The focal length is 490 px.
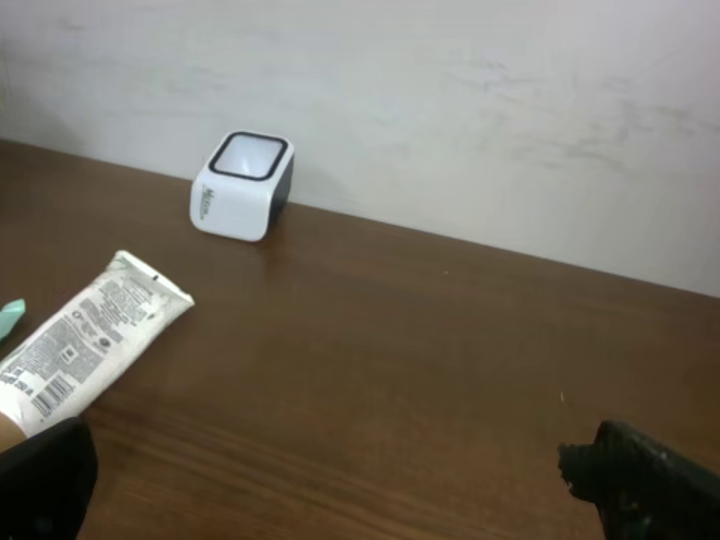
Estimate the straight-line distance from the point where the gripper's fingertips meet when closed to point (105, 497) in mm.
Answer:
224

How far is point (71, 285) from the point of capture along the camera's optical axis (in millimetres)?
413

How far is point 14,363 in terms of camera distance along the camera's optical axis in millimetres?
257

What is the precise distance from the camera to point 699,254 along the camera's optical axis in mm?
571

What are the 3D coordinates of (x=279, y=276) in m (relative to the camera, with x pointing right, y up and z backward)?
(-0.080, -0.007, -0.482)

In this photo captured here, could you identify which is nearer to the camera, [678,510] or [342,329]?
[678,510]

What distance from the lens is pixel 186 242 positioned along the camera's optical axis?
0.512m

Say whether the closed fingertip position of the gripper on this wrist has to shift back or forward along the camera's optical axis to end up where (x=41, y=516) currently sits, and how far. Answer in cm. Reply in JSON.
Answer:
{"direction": "back", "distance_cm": 1.8}

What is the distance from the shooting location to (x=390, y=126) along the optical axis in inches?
22.73

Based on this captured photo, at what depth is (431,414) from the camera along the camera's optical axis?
1.139ft

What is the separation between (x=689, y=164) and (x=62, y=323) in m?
0.602

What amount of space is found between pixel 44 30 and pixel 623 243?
0.778 m

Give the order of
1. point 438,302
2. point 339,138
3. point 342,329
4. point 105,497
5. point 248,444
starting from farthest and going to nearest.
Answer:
point 339,138 > point 438,302 > point 342,329 > point 248,444 > point 105,497

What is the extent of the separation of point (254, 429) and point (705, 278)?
55.1 cm

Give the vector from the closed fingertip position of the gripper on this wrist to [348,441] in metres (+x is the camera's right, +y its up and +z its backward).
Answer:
(-0.003, -0.076, -0.220)

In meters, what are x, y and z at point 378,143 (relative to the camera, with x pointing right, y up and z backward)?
(0.022, 0.153, -0.590)

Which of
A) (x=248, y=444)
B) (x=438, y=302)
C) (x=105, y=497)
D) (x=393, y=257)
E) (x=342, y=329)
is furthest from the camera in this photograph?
(x=393, y=257)

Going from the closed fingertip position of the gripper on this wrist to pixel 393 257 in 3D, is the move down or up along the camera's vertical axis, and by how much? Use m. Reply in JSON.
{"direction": "up", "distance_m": 0.049}

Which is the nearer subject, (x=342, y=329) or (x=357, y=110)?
(x=342, y=329)

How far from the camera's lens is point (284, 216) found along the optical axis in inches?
23.91

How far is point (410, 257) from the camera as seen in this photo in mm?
562

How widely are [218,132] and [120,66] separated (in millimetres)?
152

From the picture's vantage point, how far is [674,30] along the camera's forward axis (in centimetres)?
47.6

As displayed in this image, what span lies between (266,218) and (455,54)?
0.269m

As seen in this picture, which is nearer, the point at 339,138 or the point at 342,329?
the point at 342,329

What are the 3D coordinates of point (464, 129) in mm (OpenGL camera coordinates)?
(118, 160, -562)

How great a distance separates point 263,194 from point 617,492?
46.3 centimetres
